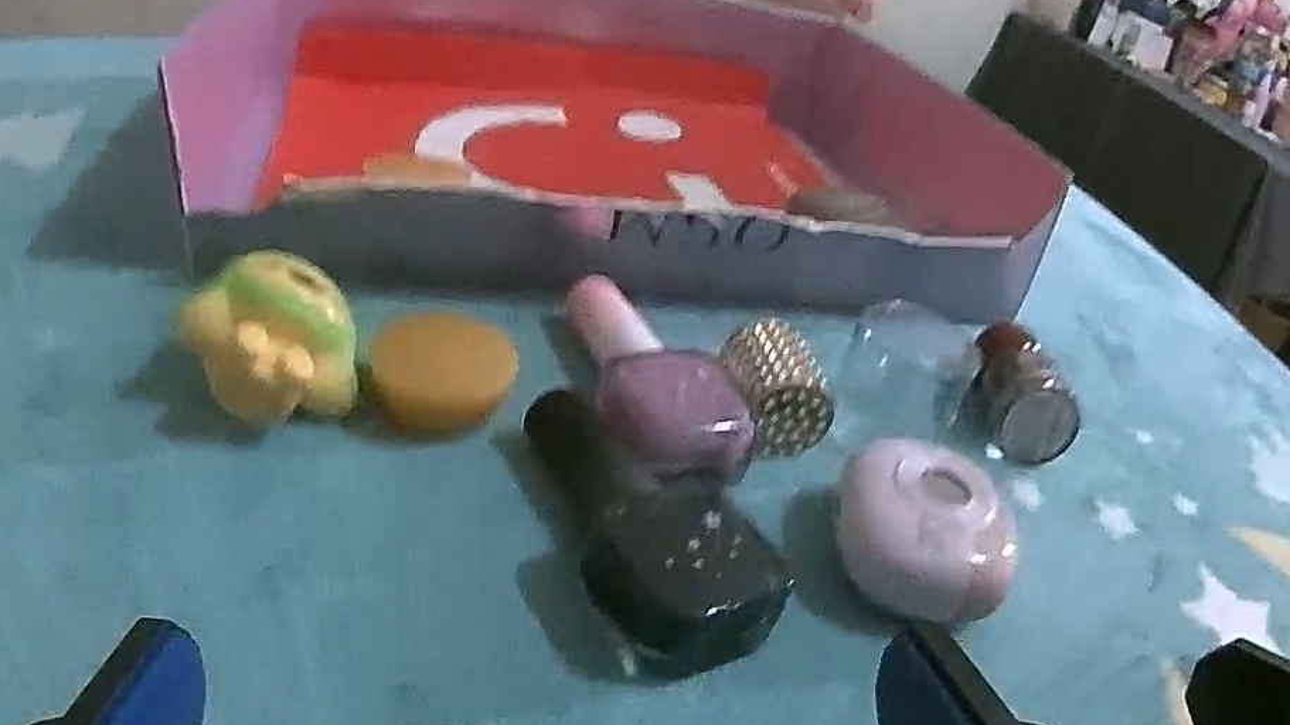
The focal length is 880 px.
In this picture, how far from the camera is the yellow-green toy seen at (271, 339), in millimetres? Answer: 194 mm.
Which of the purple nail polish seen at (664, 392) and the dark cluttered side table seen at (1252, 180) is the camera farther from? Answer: The dark cluttered side table.
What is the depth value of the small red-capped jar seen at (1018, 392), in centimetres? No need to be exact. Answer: 24 cm.
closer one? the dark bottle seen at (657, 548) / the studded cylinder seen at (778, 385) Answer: The dark bottle.
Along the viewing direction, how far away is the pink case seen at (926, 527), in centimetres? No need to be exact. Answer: 18 cm.
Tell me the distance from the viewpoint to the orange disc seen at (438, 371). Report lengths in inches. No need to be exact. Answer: 8 in.
